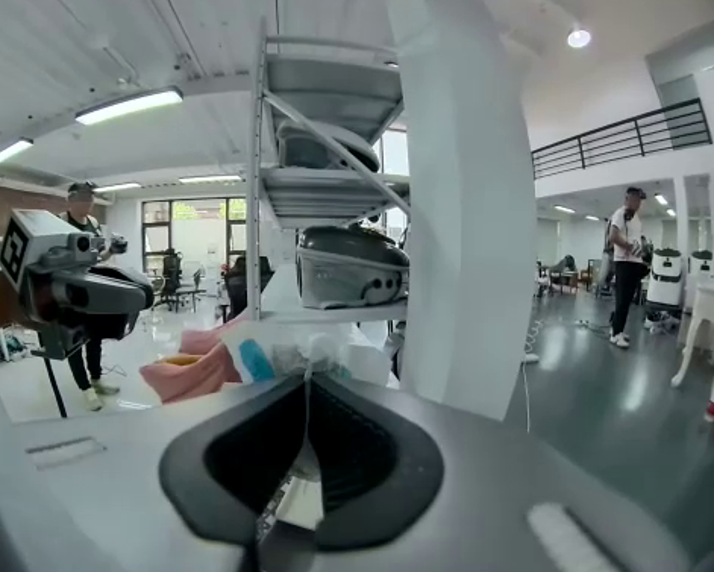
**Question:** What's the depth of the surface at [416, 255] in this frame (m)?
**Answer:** ~0.633 meters

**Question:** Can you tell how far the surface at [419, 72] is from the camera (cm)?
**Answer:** ~47.9 centimeters

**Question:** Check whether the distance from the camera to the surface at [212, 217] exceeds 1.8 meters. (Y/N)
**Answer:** Y

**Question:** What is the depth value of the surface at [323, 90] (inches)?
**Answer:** ~29.4 inches

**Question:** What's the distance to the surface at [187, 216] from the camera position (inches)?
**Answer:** ~152.2 inches

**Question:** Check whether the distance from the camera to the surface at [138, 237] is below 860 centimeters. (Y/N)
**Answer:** Y

